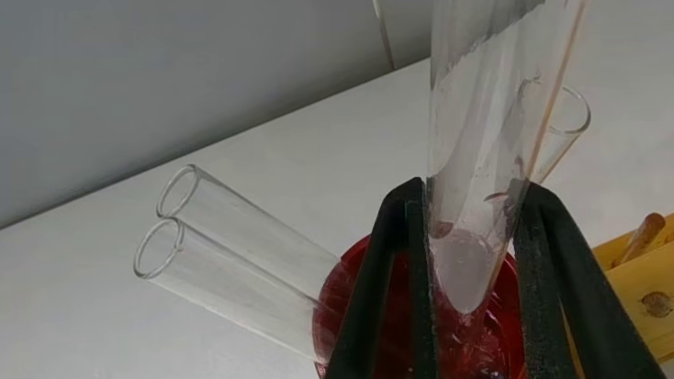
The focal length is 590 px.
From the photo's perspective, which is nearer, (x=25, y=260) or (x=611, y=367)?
(x=611, y=367)

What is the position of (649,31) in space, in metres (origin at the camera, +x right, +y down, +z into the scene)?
(0.191, -0.097, 0.344)

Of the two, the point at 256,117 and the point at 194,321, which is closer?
the point at 194,321

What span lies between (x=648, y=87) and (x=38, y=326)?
37.4 cm

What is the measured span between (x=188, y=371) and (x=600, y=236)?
228 millimetres

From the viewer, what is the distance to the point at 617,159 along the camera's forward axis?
31.3cm

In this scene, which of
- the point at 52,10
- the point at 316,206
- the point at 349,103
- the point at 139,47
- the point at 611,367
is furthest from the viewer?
the point at 349,103

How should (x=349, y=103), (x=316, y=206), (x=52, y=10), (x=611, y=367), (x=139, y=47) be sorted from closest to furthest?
(x=611, y=367) < (x=52, y=10) < (x=139, y=47) < (x=316, y=206) < (x=349, y=103)

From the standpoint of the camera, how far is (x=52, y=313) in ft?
1.16

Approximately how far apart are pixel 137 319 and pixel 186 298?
0.104 ft

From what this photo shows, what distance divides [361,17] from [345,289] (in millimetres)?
179

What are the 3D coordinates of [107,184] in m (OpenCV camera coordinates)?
(-0.140, -0.002, 0.391)

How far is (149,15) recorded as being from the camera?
0.984ft

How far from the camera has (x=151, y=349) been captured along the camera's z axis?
0.33m

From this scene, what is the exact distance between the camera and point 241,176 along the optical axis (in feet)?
1.20

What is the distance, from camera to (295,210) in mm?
346

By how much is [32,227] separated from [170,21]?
0.544 feet

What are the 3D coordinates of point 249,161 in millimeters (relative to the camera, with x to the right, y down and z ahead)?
(-51, -17, 369)

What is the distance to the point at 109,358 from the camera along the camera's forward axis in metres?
0.33

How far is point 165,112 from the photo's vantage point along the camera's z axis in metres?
0.36

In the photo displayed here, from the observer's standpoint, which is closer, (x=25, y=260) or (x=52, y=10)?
(x=52, y=10)

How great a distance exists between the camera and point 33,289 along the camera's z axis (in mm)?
363

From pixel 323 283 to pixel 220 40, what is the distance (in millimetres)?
158
